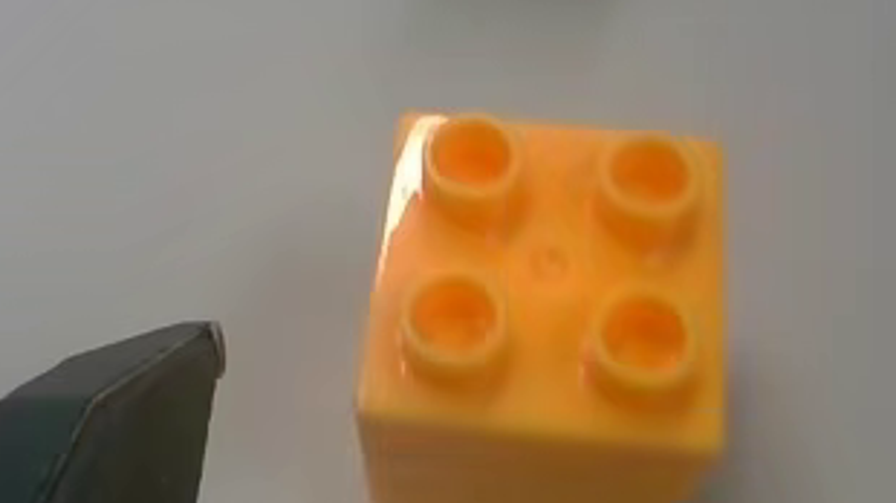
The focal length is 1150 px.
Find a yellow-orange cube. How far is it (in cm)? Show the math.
Position in the image: (539, 383)
Endpoints: (367, 318), (724, 351)
Size in pixels = sqrt((724 - 367)^2 + (351 - 318)^2) = 359 px
Physical size: about 2.9 cm
Depth = focal length * physical size / size in pixels = 1150 * 2.9 / 359 = 9.3 cm
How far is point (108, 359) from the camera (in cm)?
9.2
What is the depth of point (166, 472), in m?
0.088
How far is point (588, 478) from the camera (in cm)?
9.8
